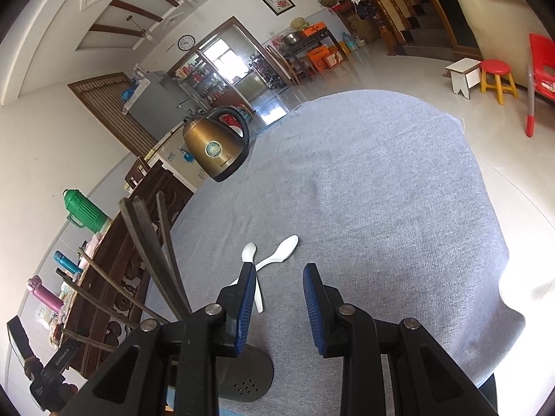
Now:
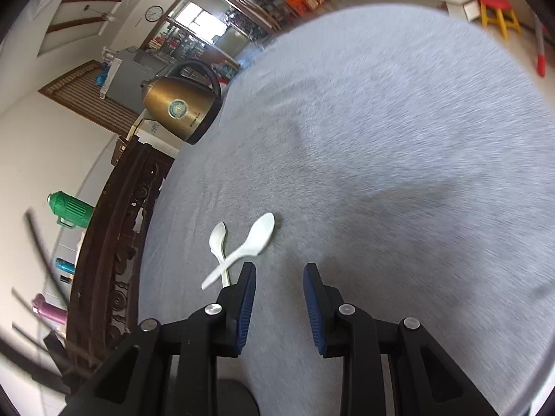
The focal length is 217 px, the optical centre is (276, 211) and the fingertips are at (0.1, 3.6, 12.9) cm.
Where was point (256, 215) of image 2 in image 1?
[282, 238]
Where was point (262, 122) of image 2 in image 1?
[288, 177]
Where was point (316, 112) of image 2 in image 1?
[329, 176]
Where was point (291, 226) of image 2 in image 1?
[307, 245]
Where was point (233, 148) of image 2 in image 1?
[262, 192]
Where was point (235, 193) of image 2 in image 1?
[265, 224]
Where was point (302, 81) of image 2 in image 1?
[320, 151]
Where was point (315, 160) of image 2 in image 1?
[325, 207]
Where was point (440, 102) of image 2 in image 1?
[404, 178]
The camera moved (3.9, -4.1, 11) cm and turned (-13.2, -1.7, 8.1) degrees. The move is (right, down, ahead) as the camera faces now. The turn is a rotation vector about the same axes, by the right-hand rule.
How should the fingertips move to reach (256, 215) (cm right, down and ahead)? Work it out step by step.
Match in image 1: (282, 238)
Lens distortion: small
With the camera's turn undone = (282, 238) rotated by (13.2, 1.7, -8.1) degrees = (289, 186)
Shift in x = 289 - 256 = 33 px
Pixels from centre = 289 - 276 = 13 px
Depth = (focal length × move right - pixels from centre × move ahead) / shift = (217 × 3.9 - 13 × 11) / 33 = (846.3 - 143) / 33 = 703.3 / 33 = 21.3 cm
Right of the camera = (x - centre x) × depth / focal length = (256 - 276) × 21.3 / 217 = -2.0 cm
Down from the camera = (y - centre y) × depth / focal length = (215 - 211) × 21.3 / 217 = 0.4 cm
From the fingertips = (right, down, depth) - fingertips = (-2.0, 0.4, 21.3) - (0.1, 3.6, 12.9) = (-2.1, -3.2, 8.4) cm
Between the fingers? no
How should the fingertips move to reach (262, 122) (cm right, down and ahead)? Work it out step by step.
Match in image 1: (288, 177)
Lens distortion: small
With the camera's turn undone = (288, 177) rotated by (13.2, 1.7, -8.1) degrees = (287, 121)
Shift in x = 287 - 262 = 25 px
Pixels from centre = 287 - 276 = 11 px
Depth = (focal length × move right - pixels from centre × move ahead) / shift = (217 × 3.9 - 11 × 11) / 25 = (846.3 - 121) / 25 = 725.3 / 25 = 29.0 cm
Right of the camera ≈ -2.1 cm
Down from the camera ≈ -12.7 cm
From the fingertips = (right, down, depth) - fingertips = (-2.1, -12.7, 29.0) - (0.1, 3.6, 12.9) = (-2.2, -16.3, 16.1) cm
Between the fingers? no
